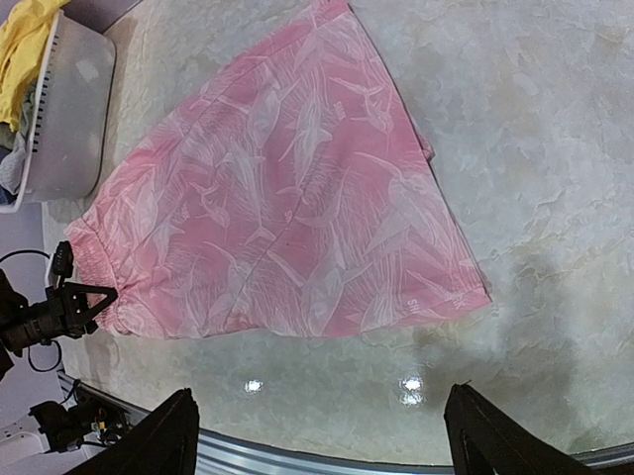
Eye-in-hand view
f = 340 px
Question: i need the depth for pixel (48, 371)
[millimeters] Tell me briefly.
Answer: The range from the camera to pixel (48, 371) is 598 mm.

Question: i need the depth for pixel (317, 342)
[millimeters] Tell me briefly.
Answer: The range from the camera to pixel (317, 342) is 328 mm.

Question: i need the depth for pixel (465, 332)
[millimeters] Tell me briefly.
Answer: The range from the camera to pixel (465, 332) is 271 mm.

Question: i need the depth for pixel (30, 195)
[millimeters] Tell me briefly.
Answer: The range from the camera to pixel (30, 195) is 361 mm.

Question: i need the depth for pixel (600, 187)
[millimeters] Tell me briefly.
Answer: The range from the camera to pixel (600, 187) is 217 mm.

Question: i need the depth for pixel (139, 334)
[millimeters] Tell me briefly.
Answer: The range from the camera to pixel (139, 334) is 417 mm.

